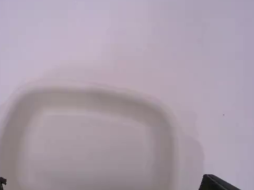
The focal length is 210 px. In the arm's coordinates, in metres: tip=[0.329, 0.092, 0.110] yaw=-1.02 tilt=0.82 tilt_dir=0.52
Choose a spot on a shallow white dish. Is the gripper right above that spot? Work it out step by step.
Shallow white dish: at (172, 120)
Going straight down, the gripper lands at: (99, 189)
Gap right in the image: about 0.077 m
Gap up in the image: about 0.068 m
Image right, in the arm's axes = (cos(yaw), sin(yaw)) = (cos(-1.02), sin(-1.02)) = (0.523, -0.852)
Image up, in the arm's axes = (-sin(yaw), cos(yaw)) = (0.852, 0.523)
Move = gap right * image right + gap up * image up = 0.077 * (0.523, -0.852) + 0.068 * (0.852, 0.523) = (0.098, -0.030) m
Goal = tip + move = (0.329, 0.092) + (0.098, -0.030) = (0.427, 0.062) m
Length of the move = sqrt(0.098^2 + (-0.030)^2) = 0.102 m
Lined up (within 0.02 m)? 0.102 >= 0.02, so no
